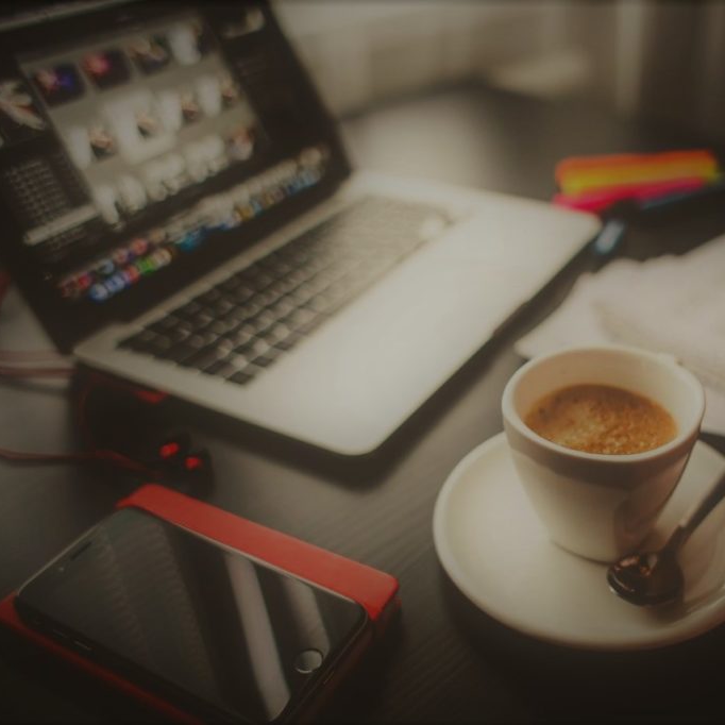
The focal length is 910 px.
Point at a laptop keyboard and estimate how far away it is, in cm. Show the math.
Position in the image: (287, 291)
Opposite edges: (156, 357), (434, 207)
Apparent size = sqrt((434 - 156)^2 + (357 - 207)^2) = 316 px
Actual size ≈ 20.4 cm
Distance from the camera = focal length * actual size / apparent size = 910 * 20.4 / 316 = 58.7 cm
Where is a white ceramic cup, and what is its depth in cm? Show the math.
Position in the image: (601, 481)
Opposite edges: (585, 556), (618, 348)
Apparent size = sqrt((618 - 585)^2 + (556 - 348)^2) = 211 px
Actual size ≈ 8.9 cm
Distance from the camera = focal length * actual size / apparent size = 910 * 8.9 / 211 = 38.4 cm
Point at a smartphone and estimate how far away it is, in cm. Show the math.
Position in the image: (195, 619)
Opposite edges: (34, 576), (348, 661)
Apparent size = sqrt((348 - 34)^2 + (661 - 576)^2) = 325 px
Actual size ≈ 13.4 cm
Distance from the camera = focal length * actual size / apparent size = 910 * 13.4 / 325 = 37.5 cm
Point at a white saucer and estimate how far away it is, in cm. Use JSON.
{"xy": [577, 584], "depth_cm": 39.0}
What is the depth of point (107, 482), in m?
0.484
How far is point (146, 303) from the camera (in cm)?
58.8
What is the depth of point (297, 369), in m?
0.516
